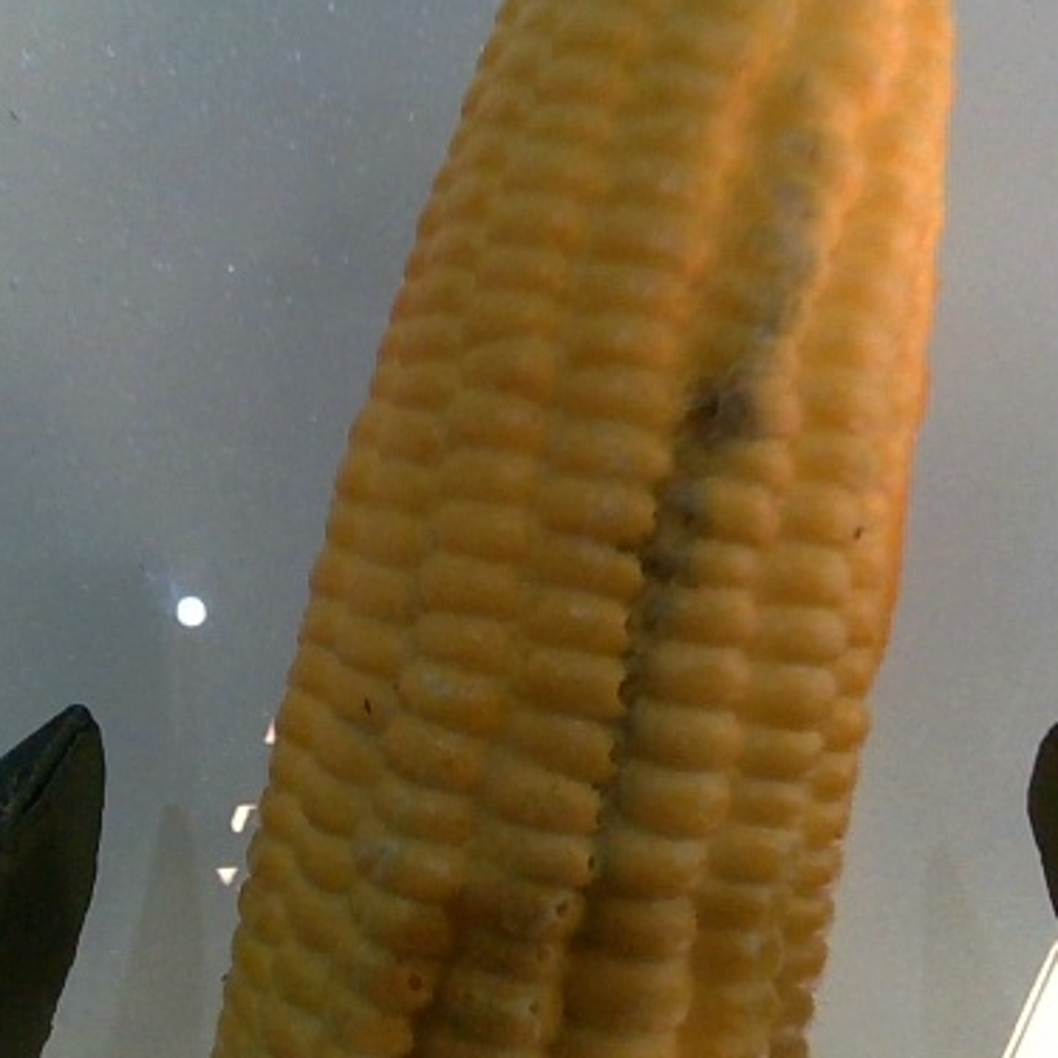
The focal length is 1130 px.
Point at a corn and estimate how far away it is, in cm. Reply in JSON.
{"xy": [544, 858], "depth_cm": 7.0}
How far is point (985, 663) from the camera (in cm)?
12.6
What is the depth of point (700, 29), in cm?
7.6
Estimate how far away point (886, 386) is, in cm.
7.6
